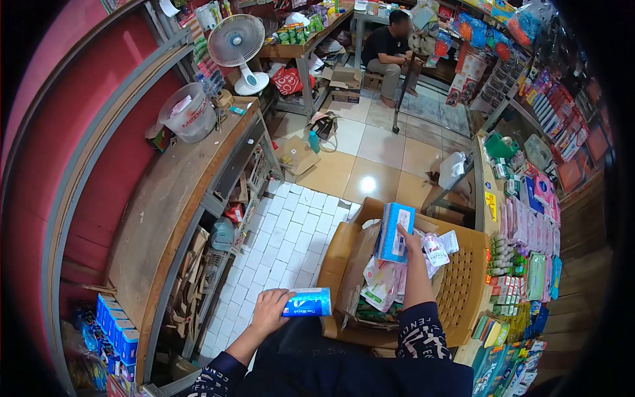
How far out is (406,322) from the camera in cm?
32.1

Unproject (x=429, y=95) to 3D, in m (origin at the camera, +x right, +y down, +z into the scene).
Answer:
(1.379, -1.184, 1.812)

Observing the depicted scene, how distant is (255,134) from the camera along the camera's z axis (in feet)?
3.204

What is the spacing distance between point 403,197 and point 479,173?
2.556 ft

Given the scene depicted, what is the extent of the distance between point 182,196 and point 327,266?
2.432 feet

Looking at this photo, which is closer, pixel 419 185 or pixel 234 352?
pixel 234 352

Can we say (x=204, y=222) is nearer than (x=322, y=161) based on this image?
Yes

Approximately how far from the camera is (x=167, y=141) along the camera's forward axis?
864 millimetres

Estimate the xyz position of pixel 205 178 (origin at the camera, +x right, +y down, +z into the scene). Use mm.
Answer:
(-419, -79, 744)

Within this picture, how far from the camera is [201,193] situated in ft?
2.404

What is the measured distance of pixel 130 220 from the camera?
2.359 ft

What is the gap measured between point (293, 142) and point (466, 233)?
1388 millimetres

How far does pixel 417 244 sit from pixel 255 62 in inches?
62.17

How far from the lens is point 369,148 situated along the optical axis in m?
1.626

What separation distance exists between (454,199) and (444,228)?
3.197 feet

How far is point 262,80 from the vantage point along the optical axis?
1.176 metres

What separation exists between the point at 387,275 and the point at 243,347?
1.686ft

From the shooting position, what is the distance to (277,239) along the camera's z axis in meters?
1.415

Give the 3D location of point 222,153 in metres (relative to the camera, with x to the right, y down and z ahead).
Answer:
(-0.373, -0.191, 0.805)

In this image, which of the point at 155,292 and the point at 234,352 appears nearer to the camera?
the point at 234,352

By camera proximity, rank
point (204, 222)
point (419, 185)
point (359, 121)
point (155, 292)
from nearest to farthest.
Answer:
1. point (155, 292)
2. point (204, 222)
3. point (419, 185)
4. point (359, 121)

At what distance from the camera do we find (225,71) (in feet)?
3.595

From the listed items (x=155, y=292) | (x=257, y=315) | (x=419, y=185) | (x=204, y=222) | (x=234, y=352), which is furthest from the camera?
(x=419, y=185)
